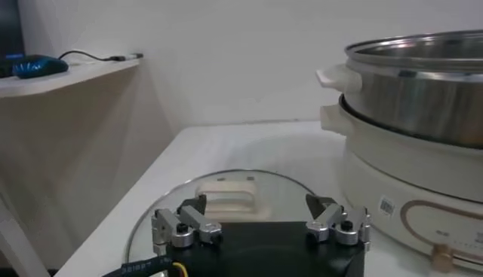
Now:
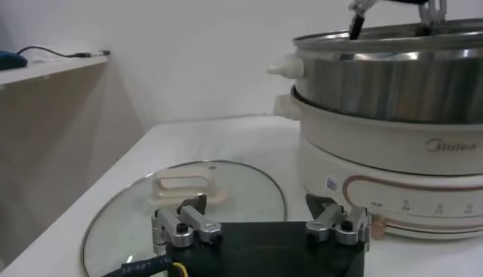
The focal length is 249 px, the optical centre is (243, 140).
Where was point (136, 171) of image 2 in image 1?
[171, 178]
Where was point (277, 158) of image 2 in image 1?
[315, 169]
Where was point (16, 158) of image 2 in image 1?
[51, 156]
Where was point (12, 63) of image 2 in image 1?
[55, 69]
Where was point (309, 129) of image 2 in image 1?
[361, 145]
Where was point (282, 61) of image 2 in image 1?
[336, 74]
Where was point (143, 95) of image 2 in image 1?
[173, 99]
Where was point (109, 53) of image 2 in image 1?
[141, 55]
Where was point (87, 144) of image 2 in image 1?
[117, 145]
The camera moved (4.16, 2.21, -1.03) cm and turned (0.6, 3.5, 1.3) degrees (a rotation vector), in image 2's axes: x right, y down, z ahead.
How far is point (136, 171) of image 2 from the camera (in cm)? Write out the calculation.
Same point in image 1: (171, 178)
Lens distortion: small
With the camera's turn undone = (171, 178) rotated by (-0.6, -3.5, -1.3) degrees = (155, 183)
Disparity in x = 155 − 136 = 19 px
Pixels from centre = 155 − 243 = -88 px
Depth = (focal length × move right − pixels from centre × move ahead) ÷ disparity = (249 × 4.16 − (-88) × (-1.03)) ÷ 19 = (1035.84 − 90.64) ÷ 19 = 945.2 ÷ 19 = 49.7 cm
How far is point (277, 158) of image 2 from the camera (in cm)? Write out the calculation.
Same point in image 1: (315, 169)
Lens distortion: small
With the camera's turn undone = (315, 169) rotated by (-0.6, -3.5, -1.3) degrees = (300, 170)
Disparity in x = 300 − 277 = 23 px
Pixels from centre = 300 − 243 = 57 px
Depth = (focal length × move right − pixels from centre × move ahead) ÷ disparity = (249 × 4.16 − 57 × (-1.03)) ÷ 23 = (1035.84 − (-58.71)) ÷ 23 = 1094.55 ÷ 23 = 47.6 cm
